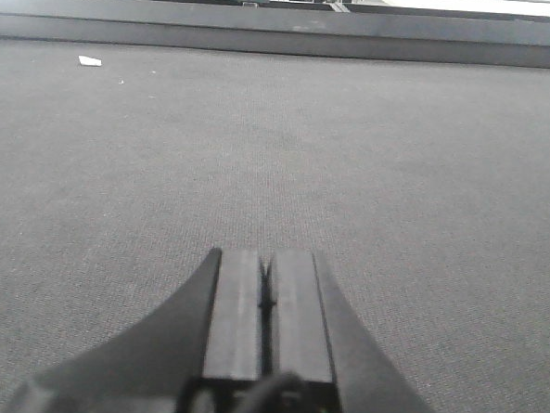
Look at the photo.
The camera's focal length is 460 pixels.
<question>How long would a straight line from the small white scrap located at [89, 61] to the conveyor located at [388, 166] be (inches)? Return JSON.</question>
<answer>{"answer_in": 21.0}</answer>
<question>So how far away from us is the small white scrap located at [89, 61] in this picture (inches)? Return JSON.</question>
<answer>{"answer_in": 29.1}</answer>
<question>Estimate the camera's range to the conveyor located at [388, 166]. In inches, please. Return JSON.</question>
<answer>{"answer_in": 19.2}</answer>
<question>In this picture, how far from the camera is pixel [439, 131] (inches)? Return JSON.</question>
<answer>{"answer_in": 22.7}</answer>
